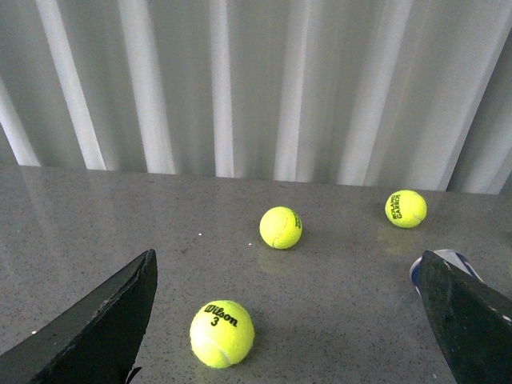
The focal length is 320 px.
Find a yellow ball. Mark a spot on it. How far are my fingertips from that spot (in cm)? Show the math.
Where the fingertips would meet: pixel (283, 263), depth ~ 10.2 cm
Yellow ball: pixel (221, 327), depth ~ 32.6 cm
Ahead = object depth - fingertip depth = 32.6 - 10.2 = 22.4 cm
Right of the fingertips ~ -4.4 cm
Down from the fingertips ~ 11.3 cm
Distance = sqrt(ahead**2 + right**2 + down**2) = sqrt(22.4**2 + (-4.4)**2 + 11.3**2) = 25.5 cm
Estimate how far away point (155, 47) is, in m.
0.578
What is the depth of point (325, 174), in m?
0.732
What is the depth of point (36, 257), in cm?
48.1
